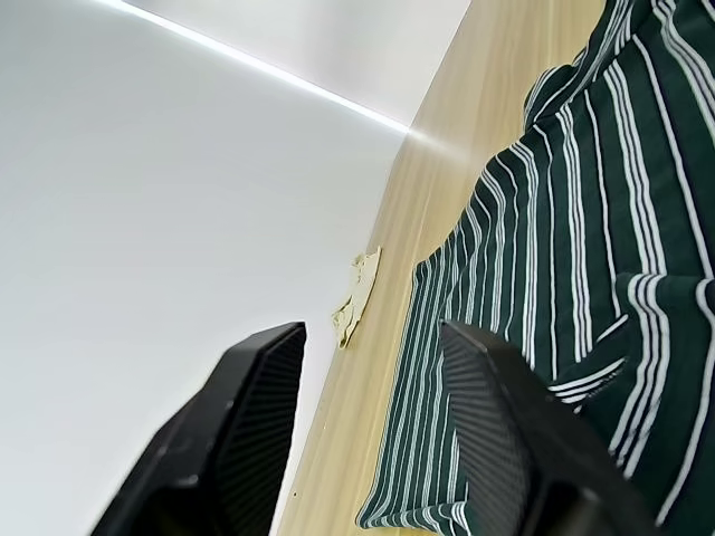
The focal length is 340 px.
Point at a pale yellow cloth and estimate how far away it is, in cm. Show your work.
Location: (363, 273)
Edge pixels: (338, 339), (370, 254)
Size in the image = sqrt((370 - 338)**2 + (339 - 254)**2) = 91 px
Real size ~ 19.9 cm
Depth = focal length * real size / size in the image = 340 * 19.9 / 91 = 74.4 cm
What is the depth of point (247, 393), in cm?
6.5
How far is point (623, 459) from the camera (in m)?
0.115
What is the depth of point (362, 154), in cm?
92.3
